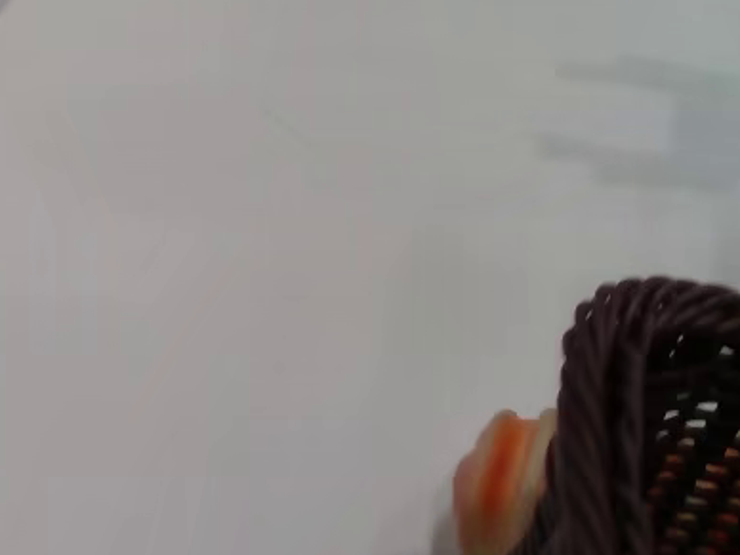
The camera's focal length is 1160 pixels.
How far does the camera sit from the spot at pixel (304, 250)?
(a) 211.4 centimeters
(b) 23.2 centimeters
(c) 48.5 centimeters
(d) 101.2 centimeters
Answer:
(c) 48.5 centimeters
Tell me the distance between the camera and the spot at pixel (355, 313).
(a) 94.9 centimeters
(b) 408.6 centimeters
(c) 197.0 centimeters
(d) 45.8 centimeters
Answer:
(d) 45.8 centimeters
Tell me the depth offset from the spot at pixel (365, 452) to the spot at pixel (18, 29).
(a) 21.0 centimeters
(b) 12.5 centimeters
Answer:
(a) 21.0 centimeters
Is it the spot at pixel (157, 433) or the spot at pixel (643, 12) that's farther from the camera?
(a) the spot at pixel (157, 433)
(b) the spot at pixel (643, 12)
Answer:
(b) the spot at pixel (643, 12)
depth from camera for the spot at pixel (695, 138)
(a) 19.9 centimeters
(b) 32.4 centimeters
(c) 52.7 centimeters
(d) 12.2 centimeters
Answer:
(c) 52.7 centimeters
